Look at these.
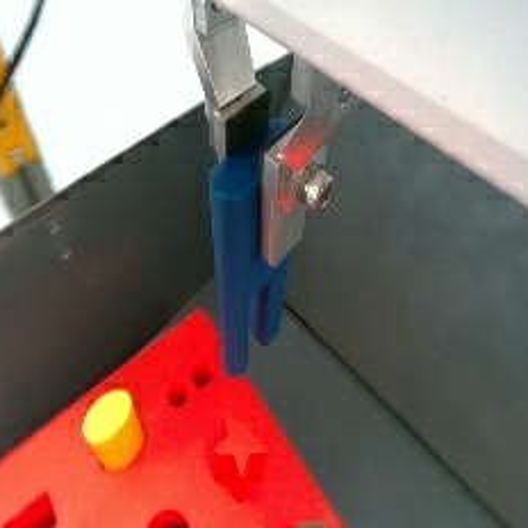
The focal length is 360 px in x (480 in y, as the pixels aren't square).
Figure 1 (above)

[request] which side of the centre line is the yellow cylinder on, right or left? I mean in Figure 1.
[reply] Left.
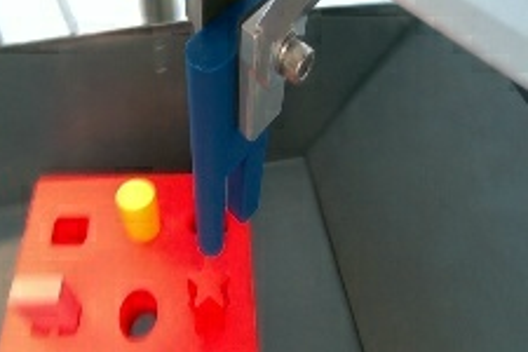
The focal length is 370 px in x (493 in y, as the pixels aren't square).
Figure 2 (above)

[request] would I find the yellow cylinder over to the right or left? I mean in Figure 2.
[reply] Left.
